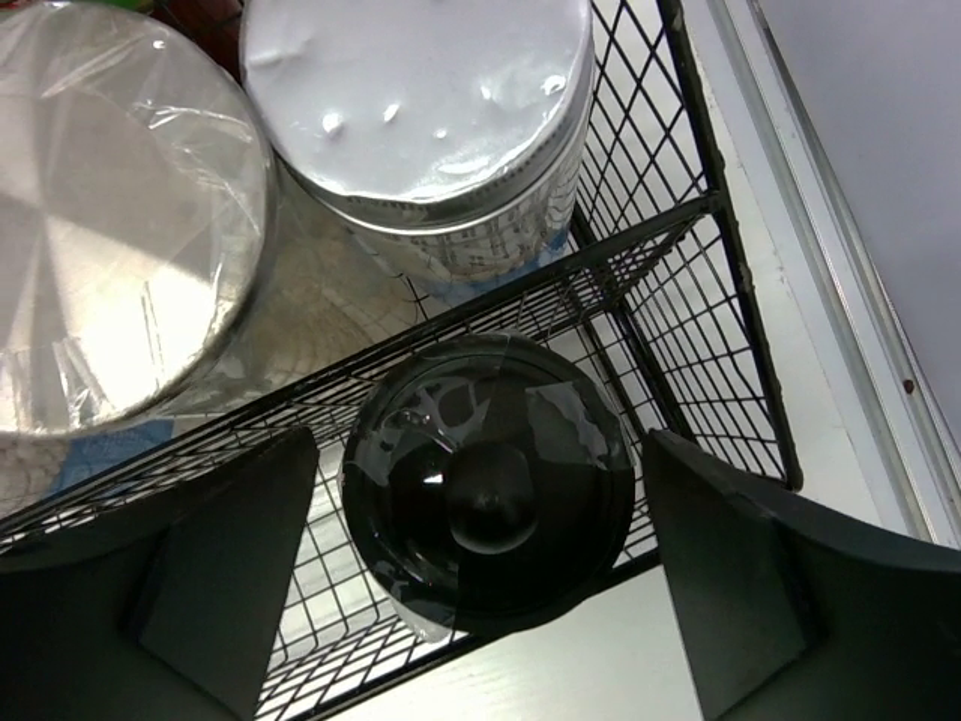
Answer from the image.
Give me the fingertip distance to the silver-lidded jar located at 428,116.
Options: 0.35m | 0.14m | 0.22m | 0.08m
0.08m
Say whether the basket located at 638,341 is less than 0.07m from the pincer tips.
Options: No | Yes
No
